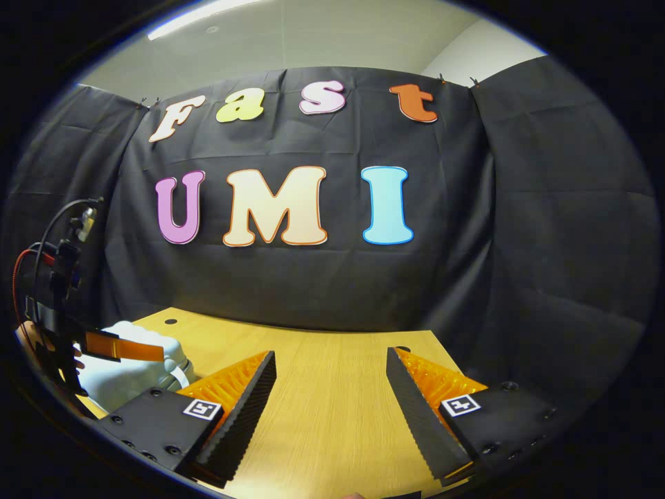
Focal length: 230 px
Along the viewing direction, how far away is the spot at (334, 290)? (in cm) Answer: ~73.4 cm
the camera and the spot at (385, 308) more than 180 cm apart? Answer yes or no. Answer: no
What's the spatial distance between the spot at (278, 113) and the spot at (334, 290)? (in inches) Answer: ~32.4 in
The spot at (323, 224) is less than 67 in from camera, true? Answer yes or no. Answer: yes
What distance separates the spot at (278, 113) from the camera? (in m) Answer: ~0.725 m
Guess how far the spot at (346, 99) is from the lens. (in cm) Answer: ~73.0 cm
